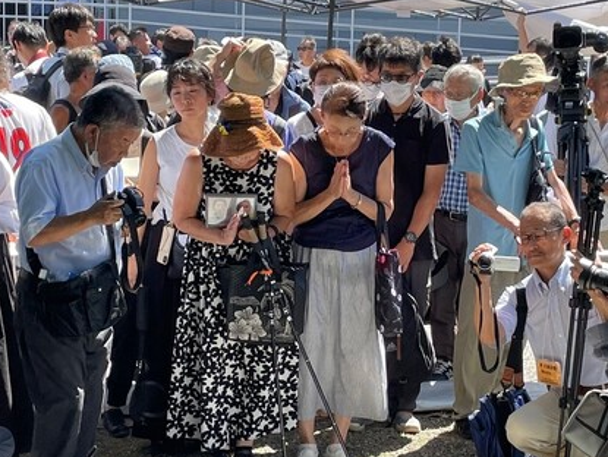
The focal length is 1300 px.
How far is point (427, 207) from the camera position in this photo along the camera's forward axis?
6.16m

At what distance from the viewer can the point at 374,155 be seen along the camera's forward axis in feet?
18.5

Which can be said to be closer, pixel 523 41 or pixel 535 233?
pixel 535 233

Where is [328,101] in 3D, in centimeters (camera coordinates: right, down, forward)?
(10, -53, 546)

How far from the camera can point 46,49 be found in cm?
901

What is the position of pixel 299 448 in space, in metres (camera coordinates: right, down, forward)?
(-0.02, 0.99, 5.83)

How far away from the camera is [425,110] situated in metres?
6.27

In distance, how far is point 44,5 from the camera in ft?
58.1

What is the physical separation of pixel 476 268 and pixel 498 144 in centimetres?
118

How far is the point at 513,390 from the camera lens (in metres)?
5.49

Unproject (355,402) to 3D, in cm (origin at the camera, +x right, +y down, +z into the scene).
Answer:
(23, 77, 575)

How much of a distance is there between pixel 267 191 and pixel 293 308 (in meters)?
0.51

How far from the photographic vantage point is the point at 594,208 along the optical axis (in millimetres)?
4716

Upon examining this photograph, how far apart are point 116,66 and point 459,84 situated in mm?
2097

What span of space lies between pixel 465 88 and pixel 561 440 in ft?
9.49

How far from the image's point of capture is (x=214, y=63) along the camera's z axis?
6935 mm

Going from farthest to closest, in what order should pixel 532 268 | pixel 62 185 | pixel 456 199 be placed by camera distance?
pixel 456 199, pixel 532 268, pixel 62 185

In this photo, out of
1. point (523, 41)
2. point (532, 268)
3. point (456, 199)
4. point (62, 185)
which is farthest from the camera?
point (523, 41)

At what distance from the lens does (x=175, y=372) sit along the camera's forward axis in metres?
5.67

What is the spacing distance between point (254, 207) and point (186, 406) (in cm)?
97

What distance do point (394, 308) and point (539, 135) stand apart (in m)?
1.27

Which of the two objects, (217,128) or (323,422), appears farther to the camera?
(323,422)

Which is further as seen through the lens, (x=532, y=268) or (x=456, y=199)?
(x=456, y=199)
